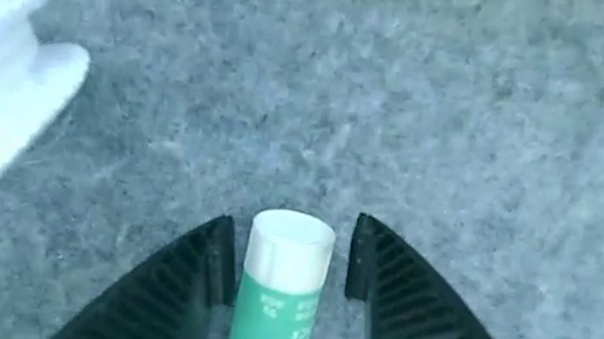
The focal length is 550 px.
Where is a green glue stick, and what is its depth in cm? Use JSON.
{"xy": [278, 325], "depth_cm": 12.6}
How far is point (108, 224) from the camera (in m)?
0.142
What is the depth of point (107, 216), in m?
0.141
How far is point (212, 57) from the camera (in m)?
0.130
